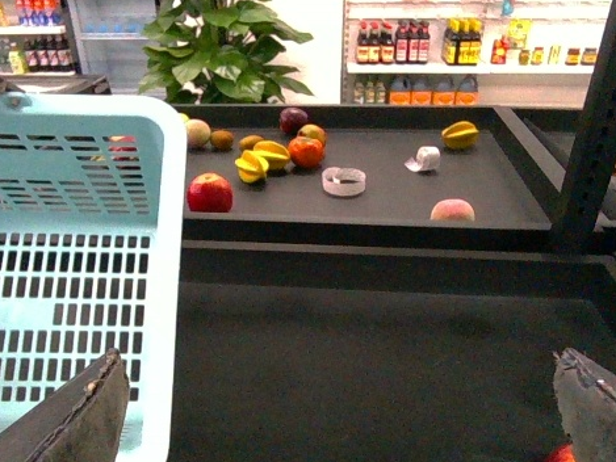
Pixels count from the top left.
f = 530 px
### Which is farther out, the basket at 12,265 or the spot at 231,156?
spot at 231,156

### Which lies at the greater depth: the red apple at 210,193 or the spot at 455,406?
red apple at 210,193

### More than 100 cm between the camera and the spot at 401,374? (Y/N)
N.

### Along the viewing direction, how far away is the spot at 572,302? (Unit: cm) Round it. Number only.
81

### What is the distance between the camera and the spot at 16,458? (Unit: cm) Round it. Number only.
7

